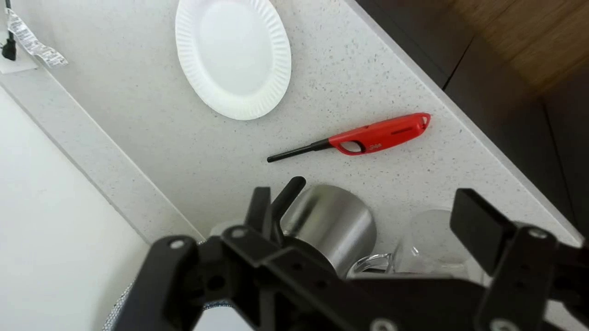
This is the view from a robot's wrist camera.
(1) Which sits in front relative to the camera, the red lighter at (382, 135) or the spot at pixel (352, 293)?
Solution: The spot at pixel (352, 293) is closest.
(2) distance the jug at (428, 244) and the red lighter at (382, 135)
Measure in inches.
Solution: Straight line: 7.9 inches.
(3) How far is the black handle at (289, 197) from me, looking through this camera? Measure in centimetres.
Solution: Its depth is about 49.5 centimetres.
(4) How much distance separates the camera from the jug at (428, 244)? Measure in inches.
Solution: The depth is 20.9 inches.
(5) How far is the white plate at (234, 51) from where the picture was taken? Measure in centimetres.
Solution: It's about 55.3 centimetres away.
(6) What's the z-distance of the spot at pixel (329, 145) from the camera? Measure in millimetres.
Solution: Estimated at 527 millimetres.
